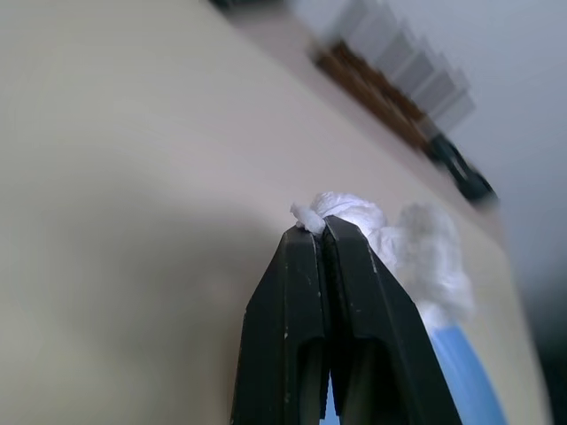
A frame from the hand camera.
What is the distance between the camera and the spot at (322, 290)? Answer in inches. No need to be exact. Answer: about 3 inches
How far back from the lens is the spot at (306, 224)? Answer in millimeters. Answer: about 89 millimeters
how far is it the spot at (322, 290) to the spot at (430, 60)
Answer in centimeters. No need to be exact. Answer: about 66 centimeters
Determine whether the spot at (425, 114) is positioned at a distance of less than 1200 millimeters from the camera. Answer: yes
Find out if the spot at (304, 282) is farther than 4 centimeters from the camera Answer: yes
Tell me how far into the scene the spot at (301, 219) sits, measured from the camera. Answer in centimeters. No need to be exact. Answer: about 9 centimeters
